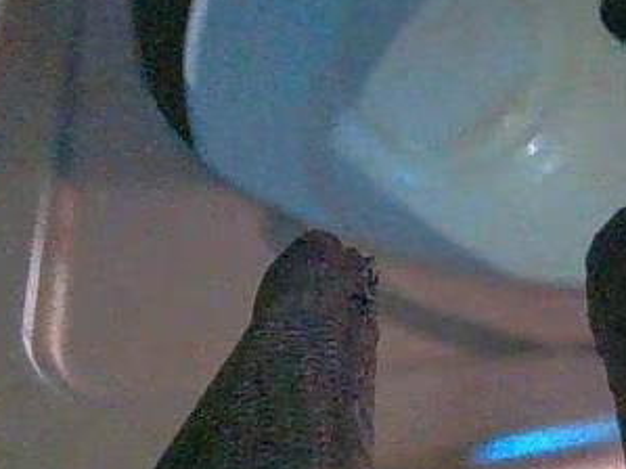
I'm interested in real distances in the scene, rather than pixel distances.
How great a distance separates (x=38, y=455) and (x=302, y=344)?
83 mm

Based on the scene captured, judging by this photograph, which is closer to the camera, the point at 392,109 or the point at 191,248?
the point at 191,248

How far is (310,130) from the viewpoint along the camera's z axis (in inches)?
9.94

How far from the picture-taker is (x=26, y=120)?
8.44 inches

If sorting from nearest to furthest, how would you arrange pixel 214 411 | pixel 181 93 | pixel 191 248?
pixel 214 411
pixel 191 248
pixel 181 93

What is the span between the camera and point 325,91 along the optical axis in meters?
0.258

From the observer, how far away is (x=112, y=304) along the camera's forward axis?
17.0cm

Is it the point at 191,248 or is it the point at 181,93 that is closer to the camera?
the point at 191,248

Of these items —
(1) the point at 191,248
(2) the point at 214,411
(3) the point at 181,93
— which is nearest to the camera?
(2) the point at 214,411

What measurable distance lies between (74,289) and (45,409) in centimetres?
2.9

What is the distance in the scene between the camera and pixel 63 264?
0.176 metres

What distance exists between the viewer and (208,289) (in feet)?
0.574

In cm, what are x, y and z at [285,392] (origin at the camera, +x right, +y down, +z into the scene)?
(-0.2, 1.3, 7.1)

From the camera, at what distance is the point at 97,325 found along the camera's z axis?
165 mm

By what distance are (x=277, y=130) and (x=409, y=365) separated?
10.0cm

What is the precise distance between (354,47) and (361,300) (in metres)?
0.184

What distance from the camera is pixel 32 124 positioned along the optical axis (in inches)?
8.38

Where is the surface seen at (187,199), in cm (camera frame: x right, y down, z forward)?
(-2.8, -0.8, 19.8)

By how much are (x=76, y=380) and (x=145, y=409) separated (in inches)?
0.55

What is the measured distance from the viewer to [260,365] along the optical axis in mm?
74

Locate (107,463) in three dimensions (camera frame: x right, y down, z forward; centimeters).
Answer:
(-3.3, 3.7, 14.2)

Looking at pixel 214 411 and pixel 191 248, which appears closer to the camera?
pixel 214 411

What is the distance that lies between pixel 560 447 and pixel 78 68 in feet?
0.535
